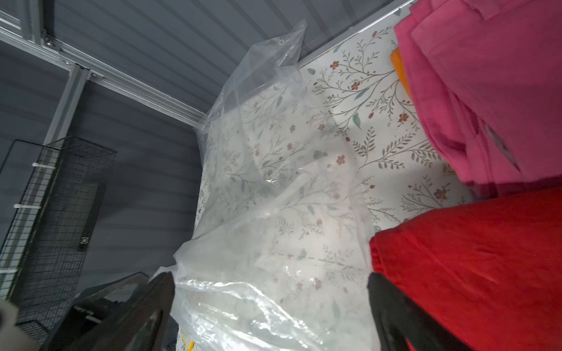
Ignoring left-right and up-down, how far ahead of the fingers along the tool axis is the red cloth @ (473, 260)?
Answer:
4.7 centimeters
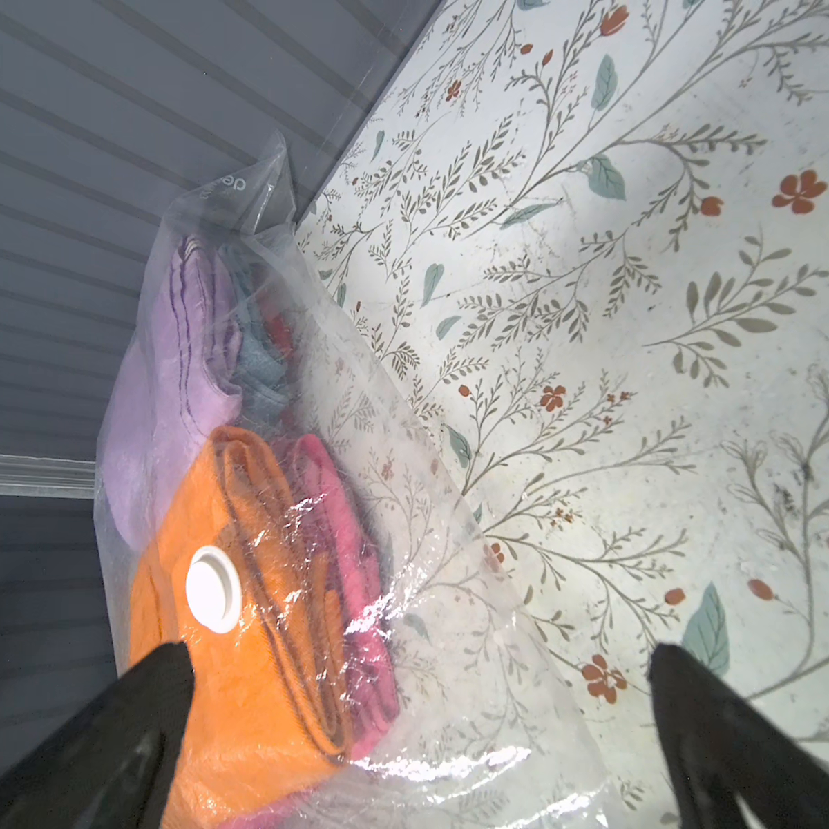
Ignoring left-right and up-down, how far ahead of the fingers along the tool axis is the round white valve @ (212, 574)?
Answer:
17.1 centimeters
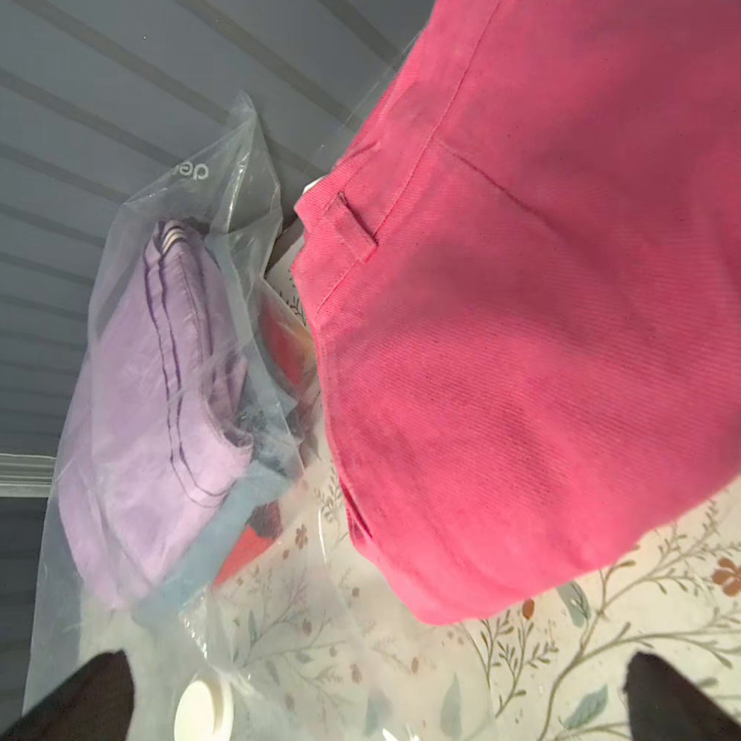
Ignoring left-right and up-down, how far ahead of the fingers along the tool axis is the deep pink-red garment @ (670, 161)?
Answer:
11.0 centimeters
